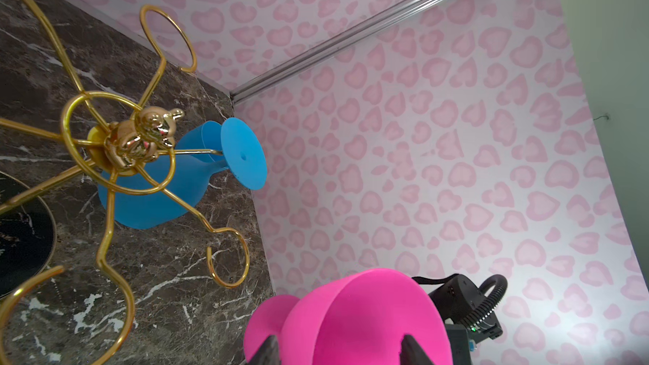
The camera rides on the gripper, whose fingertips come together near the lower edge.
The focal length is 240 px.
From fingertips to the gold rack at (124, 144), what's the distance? About 174 millimeters.
